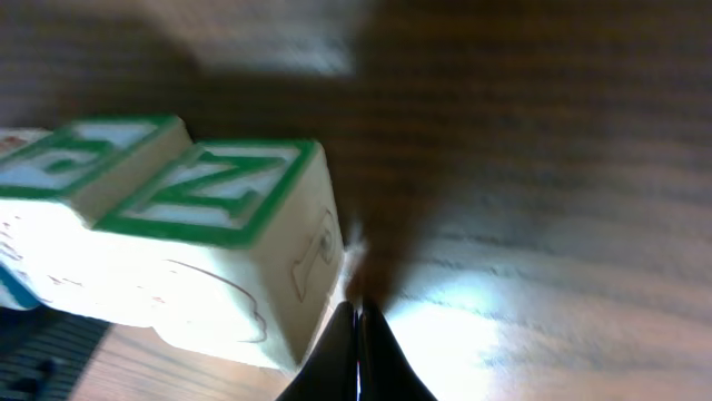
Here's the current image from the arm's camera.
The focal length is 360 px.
The scene depth at pixel (425, 382) is 108 millimeters.
The distance from pixel (418, 134) to pixel (425, 382) is 82 millimeters.
Between pixel (673, 191) and pixel (475, 277), the one lying at greater depth is pixel (475, 277).
distance from pixel (436, 209) to pixel (117, 32) is roughly 68 millimeters
The estimated depth of pixel (117, 32) from the camera is 65 millimeters.
The depth of pixel (418, 134) is 62 millimeters.
